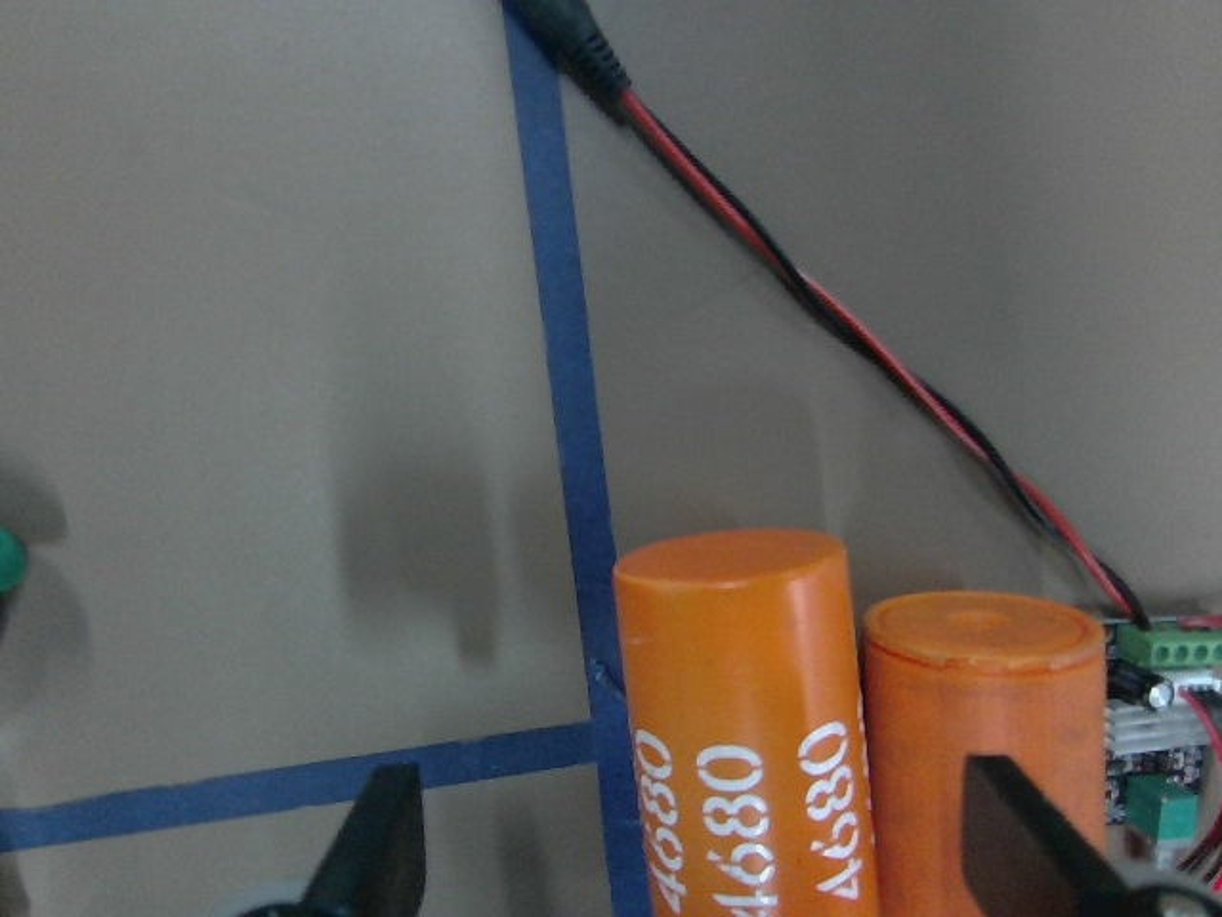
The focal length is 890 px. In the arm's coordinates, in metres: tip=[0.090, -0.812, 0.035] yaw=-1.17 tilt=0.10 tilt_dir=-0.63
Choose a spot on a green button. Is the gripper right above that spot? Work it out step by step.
Green button: pixel (14, 562)
Spot straight below the gripper: (684, 779)
Offset right in the image ≈ -0.133 m
Offset up in the image ≈ 0.038 m
Image right, in the arm's axes = (cos(yaw), sin(yaw)) = (cos(-1.17), sin(-1.17)) = (0.390, -0.921)
Image up, in the arm's axes = (-sin(yaw), cos(yaw)) = (0.921, 0.390)
Move = offset right × image right + offset up × image up = -0.133 × (0.390, -0.921) + 0.038 × (0.921, 0.390) = (-0.017, 0.137) m
Goal = tip + move = (0.090, -0.812) + (-0.017, 0.137) = (0.073, -0.675) m
Distance to move = √((-0.017)² + 0.137²) = 0.138 m
Lined up (within 0.02 m)? 0.138 ≥ 0.02, so no
